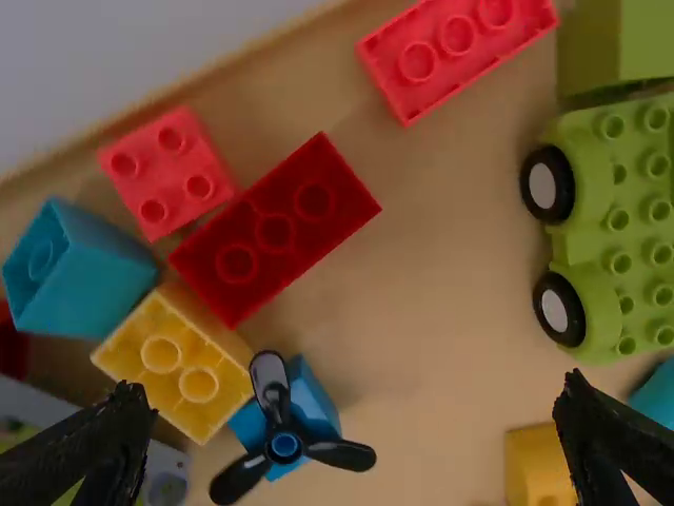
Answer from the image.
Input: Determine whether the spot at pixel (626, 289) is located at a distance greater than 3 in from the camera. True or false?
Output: True.
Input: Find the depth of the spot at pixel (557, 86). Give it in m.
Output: 0.159 m.
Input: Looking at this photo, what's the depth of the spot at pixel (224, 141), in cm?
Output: 15.0 cm.
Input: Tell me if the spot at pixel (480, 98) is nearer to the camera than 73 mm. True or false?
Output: False.
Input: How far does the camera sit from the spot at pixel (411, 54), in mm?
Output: 141 mm.
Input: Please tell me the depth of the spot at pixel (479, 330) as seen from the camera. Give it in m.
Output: 0.174 m.
